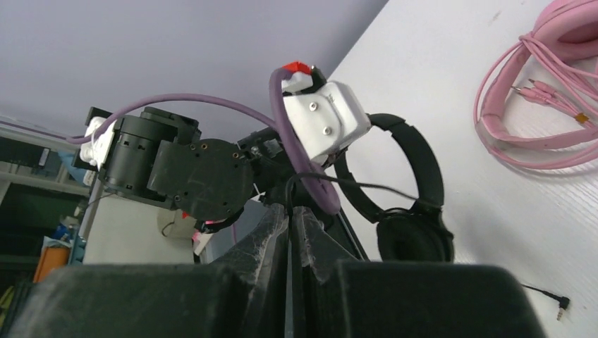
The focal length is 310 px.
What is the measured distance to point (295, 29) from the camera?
0.729 m

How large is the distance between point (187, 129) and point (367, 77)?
509 mm

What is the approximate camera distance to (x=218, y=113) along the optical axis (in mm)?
823

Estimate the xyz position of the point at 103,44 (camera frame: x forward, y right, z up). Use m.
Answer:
(0.625, -0.401, 0.256)

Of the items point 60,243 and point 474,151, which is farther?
point 60,243

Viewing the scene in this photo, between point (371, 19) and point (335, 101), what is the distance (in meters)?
0.678

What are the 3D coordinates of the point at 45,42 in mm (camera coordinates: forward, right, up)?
(593, -495, 247)

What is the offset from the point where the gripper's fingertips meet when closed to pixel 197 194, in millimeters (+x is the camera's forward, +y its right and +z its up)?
(74, -71, -2)

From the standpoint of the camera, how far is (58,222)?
110.34 inches

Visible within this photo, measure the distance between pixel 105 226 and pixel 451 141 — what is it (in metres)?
2.833

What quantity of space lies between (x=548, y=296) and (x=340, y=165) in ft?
0.953

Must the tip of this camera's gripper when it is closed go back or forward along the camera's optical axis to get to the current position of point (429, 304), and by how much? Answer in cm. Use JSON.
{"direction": "back", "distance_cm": 11.9}

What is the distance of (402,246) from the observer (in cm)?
28.2

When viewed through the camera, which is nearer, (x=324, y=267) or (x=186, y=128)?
(x=324, y=267)

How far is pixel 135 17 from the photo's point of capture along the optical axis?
1.997 ft

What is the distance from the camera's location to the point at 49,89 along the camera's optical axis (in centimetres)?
65.4

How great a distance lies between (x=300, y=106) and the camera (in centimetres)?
21.0

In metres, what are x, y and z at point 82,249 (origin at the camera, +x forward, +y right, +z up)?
(2.380, -1.691, -0.650)

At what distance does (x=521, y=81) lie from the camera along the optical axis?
17.15 inches

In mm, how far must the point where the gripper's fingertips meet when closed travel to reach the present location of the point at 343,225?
495

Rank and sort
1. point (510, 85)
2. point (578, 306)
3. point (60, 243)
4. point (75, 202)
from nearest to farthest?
point (578, 306), point (510, 85), point (60, 243), point (75, 202)

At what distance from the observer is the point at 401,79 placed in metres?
0.607

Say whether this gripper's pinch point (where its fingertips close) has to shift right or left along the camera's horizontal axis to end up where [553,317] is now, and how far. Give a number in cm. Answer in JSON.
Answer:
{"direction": "right", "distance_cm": 2.8}

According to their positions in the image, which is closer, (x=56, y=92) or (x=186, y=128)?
(x=186, y=128)

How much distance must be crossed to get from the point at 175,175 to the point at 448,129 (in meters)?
0.449

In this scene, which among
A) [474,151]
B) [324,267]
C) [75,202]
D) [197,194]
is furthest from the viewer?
[75,202]

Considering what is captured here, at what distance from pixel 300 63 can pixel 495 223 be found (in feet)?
1.234
